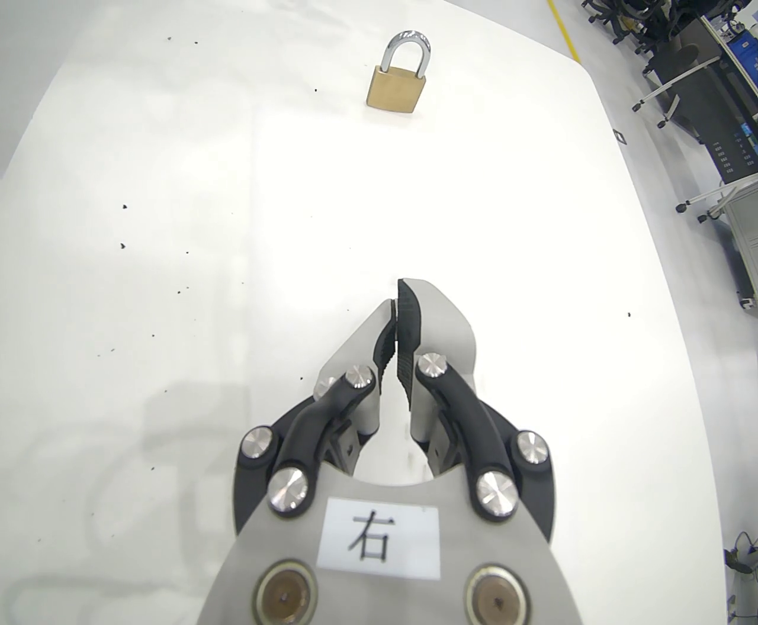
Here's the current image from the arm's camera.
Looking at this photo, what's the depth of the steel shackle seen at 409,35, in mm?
209 mm.
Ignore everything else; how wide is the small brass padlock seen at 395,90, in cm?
4.0 cm.
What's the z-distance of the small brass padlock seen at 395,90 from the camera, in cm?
24.3 cm.
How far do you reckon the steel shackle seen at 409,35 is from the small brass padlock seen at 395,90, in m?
0.041 m.
